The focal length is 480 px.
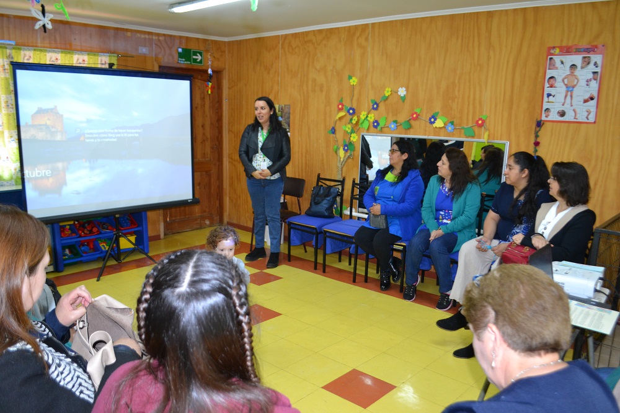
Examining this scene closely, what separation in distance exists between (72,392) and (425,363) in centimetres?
243

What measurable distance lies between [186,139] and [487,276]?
430 cm

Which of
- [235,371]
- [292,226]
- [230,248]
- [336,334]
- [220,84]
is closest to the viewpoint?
[235,371]

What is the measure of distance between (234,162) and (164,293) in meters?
5.87

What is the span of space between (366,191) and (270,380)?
2480mm

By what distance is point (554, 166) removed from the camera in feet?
10.5

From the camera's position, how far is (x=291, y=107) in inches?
233

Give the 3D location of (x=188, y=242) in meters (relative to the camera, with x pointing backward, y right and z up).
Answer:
(-6.03, -1.54, -0.46)

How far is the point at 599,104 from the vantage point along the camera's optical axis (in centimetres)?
377

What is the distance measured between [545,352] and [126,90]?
4.34 meters

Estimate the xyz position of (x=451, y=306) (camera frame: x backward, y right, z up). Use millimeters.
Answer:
(-4066, 1211, -851)

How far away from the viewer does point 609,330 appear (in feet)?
6.70

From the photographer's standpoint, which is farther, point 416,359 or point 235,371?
point 416,359

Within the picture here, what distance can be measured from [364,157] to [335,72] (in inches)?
41.2

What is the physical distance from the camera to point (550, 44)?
3.93m

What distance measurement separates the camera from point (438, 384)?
2844 millimetres

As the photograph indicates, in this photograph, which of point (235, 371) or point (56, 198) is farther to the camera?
point (56, 198)

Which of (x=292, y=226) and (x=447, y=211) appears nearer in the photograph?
(x=447, y=211)

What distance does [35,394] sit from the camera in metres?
1.06

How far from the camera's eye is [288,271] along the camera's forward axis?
4891mm

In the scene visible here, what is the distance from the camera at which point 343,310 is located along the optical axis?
12.9ft

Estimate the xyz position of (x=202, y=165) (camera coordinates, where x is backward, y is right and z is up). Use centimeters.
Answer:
(-663, -150, 57)

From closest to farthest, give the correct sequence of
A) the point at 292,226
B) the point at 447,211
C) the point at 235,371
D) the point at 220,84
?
the point at 235,371
the point at 447,211
the point at 292,226
the point at 220,84
